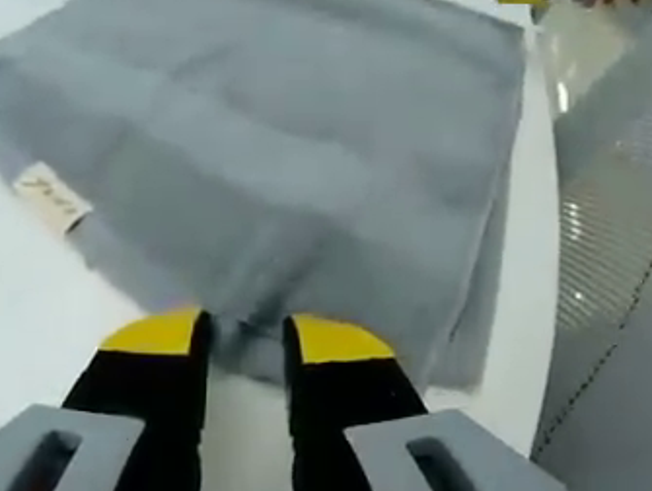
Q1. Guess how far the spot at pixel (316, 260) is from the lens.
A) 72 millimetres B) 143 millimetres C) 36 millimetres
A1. B) 143 millimetres

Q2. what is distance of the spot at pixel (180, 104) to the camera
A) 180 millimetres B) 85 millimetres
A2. A) 180 millimetres

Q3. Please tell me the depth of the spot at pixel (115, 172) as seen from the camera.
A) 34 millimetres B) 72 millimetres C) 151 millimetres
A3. C) 151 millimetres

